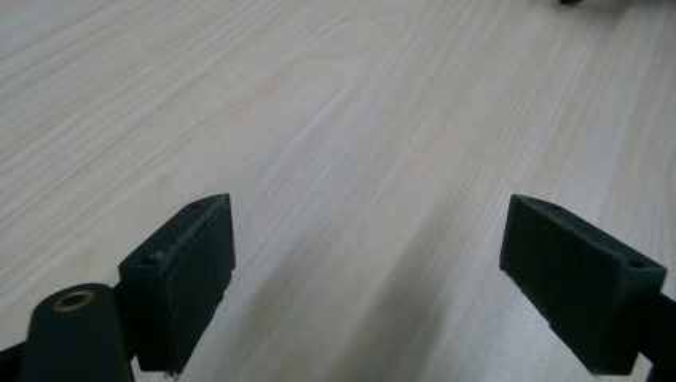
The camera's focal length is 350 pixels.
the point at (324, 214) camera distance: 13.5 cm
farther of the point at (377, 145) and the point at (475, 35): the point at (475, 35)
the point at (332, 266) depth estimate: 12.6 cm
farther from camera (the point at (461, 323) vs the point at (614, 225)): the point at (614, 225)
